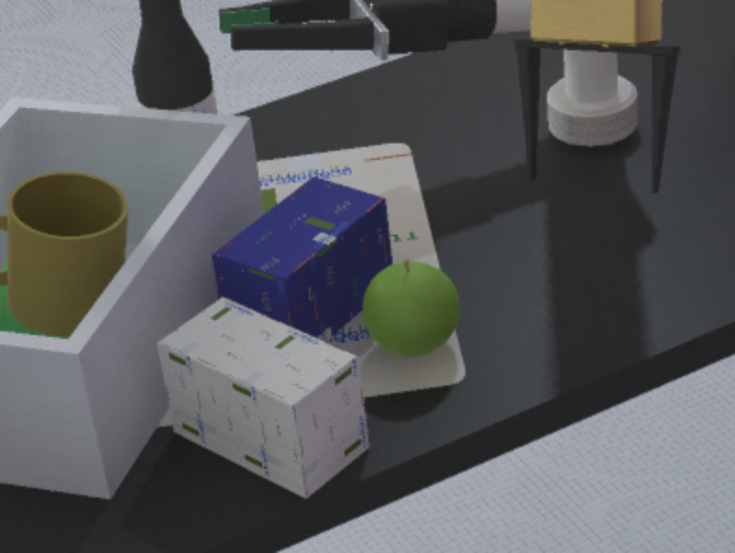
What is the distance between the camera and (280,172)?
1.629 metres

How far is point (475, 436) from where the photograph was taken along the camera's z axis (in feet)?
4.339

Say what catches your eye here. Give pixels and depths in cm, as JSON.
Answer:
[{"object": "box", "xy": [307, 257], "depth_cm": 137.9}, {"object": "mug", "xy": [49, 263], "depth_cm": 130.7}]

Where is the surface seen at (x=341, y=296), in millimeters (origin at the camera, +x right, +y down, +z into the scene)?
(-19, 15, 1423)

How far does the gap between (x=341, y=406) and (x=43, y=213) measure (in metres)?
0.262

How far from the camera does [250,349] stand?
4.244 feet

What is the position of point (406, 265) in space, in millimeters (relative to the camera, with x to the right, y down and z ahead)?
(27, -8, 1371)

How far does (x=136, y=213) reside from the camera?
153.6 cm

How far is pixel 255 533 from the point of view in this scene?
1267mm

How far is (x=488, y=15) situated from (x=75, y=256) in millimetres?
431

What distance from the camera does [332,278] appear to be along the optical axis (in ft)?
4.615

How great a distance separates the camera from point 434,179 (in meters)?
1.596

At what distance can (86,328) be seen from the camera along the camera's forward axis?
1.257m
